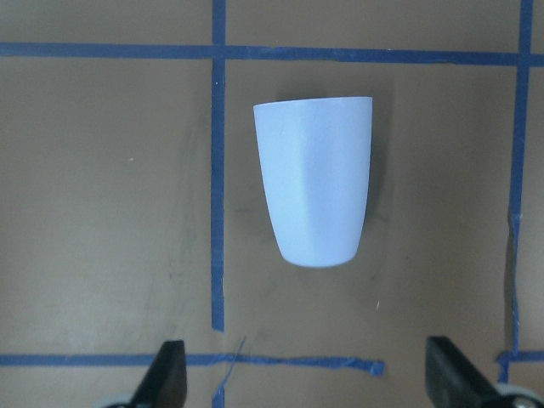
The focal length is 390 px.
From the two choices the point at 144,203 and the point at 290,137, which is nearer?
the point at 290,137

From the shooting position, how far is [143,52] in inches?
11.46

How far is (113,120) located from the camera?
0.295m

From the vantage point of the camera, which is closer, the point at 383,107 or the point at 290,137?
the point at 290,137

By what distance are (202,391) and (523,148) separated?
32.0 cm

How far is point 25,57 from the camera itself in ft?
0.947

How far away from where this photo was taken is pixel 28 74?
0.952ft

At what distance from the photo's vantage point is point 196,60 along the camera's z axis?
29.3 cm

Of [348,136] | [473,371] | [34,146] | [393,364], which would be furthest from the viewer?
[393,364]

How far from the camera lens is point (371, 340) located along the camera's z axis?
320 millimetres

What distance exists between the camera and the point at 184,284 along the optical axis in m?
0.310

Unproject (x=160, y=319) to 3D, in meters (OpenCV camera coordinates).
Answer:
(-0.089, 0.090, 0.311)

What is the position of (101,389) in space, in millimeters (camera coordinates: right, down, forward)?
(-137, 148, 315)

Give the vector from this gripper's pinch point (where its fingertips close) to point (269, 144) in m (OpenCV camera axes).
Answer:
(-0.015, -0.096, 0.088)

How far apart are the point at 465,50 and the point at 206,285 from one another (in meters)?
0.269

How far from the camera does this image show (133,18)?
0.289m

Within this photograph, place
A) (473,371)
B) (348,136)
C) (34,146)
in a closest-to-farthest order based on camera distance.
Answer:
(473,371) → (348,136) → (34,146)

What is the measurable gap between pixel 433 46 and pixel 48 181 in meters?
0.309

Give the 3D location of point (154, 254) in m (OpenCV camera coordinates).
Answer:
(-0.092, 0.038, 0.306)

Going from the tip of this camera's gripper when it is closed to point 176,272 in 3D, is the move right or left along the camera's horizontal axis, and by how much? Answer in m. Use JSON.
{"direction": "left", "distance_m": 0.088}

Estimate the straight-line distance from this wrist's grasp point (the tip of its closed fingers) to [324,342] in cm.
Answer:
16.9

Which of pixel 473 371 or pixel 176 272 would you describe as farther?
pixel 176 272

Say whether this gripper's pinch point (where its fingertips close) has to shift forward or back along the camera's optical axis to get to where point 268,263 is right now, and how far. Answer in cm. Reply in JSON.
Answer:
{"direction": "forward", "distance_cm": 15.0}

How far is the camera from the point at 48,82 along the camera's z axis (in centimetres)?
29.1

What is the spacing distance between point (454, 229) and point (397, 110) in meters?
0.105

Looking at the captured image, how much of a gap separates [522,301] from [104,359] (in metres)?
0.340

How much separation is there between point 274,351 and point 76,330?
15.8cm
